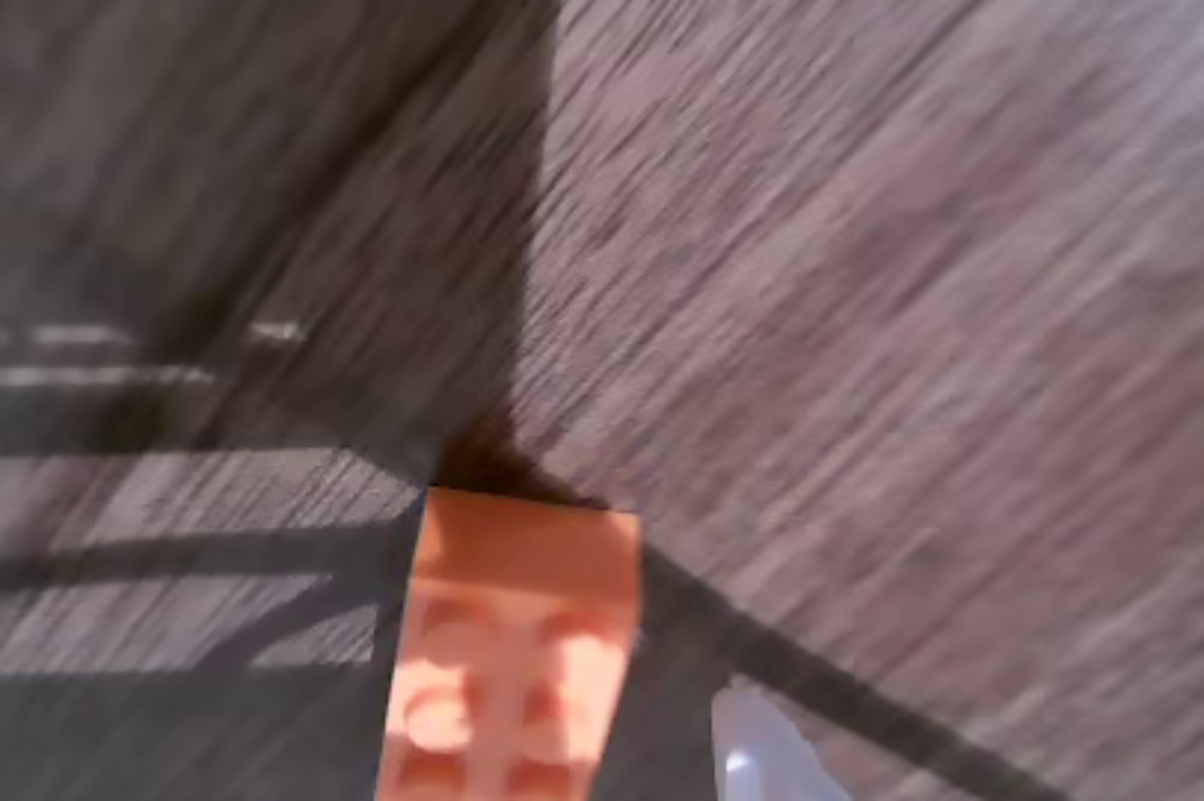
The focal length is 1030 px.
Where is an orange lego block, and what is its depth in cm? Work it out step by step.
Position in the image: (523, 588)
Endpoints: (395, 679), (608, 717)
Apparent size = √((608 - 395)² + (717 - 679)²) = 216 px
Real size ≈ 1.7 cm
Distance = focal length · real size / apparent size = 1030 · 1.7 / 216 = 8.1 cm
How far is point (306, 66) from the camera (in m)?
0.072
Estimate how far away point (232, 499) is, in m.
0.089
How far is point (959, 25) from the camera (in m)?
0.071
